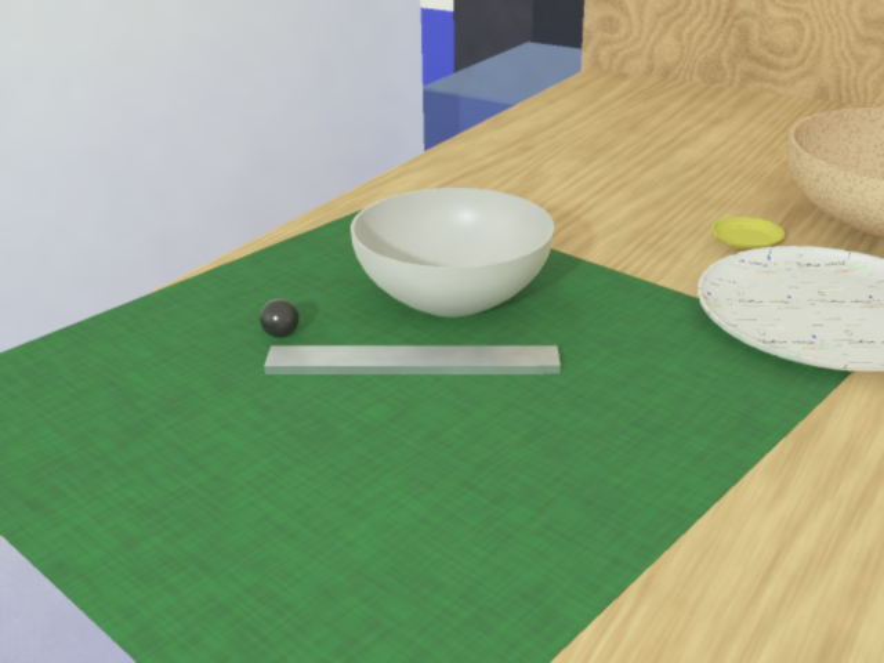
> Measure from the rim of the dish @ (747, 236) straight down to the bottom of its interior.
0.7 centimeters
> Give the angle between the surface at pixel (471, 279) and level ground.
80 degrees
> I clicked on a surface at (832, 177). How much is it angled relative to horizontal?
87 degrees
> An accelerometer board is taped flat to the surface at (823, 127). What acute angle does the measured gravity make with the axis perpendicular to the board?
84 degrees
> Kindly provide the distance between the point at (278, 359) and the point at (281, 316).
3.5 centimeters
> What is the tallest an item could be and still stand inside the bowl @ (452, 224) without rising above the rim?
5.4 centimeters
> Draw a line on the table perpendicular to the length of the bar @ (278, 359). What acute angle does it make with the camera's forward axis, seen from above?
1 degree
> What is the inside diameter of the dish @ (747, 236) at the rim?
5.4 centimeters
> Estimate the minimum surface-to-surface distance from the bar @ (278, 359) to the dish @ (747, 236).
22.2 centimeters
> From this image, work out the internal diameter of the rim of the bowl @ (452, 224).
14.0 centimeters
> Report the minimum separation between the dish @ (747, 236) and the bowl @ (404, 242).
16.7 centimeters
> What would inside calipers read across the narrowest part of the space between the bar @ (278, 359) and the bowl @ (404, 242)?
2.8 centimeters
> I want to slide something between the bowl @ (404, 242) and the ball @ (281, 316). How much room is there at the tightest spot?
5.4 centimeters
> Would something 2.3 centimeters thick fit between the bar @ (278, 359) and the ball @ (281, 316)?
No
